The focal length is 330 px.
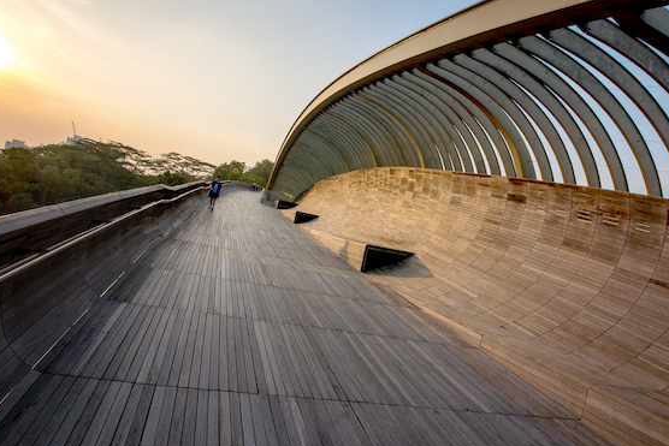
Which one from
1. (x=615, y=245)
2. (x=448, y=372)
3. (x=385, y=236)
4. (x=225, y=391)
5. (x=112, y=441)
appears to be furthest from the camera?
(x=385, y=236)

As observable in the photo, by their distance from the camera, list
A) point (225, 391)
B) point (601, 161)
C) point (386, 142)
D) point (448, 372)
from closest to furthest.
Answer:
1. point (225, 391)
2. point (448, 372)
3. point (601, 161)
4. point (386, 142)

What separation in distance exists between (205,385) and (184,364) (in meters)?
0.41

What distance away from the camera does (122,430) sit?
2.51 metres

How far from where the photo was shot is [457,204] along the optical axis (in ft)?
38.5

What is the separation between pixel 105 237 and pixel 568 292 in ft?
28.6

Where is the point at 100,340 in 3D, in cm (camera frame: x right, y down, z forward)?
(-238, 121, 356)

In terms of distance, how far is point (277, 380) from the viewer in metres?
3.53

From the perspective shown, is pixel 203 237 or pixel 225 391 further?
pixel 203 237

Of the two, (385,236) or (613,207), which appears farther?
(385,236)

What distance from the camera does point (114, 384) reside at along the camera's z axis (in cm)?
297

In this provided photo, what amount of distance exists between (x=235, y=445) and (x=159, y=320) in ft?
7.64

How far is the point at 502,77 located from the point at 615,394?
790 cm

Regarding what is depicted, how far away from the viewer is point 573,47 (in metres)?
6.23

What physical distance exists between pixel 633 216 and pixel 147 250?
1017cm

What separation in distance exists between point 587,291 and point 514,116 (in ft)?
17.5

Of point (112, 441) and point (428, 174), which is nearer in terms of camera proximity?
point (112, 441)

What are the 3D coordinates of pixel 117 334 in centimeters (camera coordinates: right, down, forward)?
(-233, 122, 376)

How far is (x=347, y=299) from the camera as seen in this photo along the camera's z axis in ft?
22.8

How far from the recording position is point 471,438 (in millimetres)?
3223

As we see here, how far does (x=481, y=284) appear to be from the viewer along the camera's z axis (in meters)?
8.48

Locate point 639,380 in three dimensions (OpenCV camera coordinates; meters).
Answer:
(4.71, 2.42, 4.86)

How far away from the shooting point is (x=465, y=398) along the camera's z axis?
12.8 ft
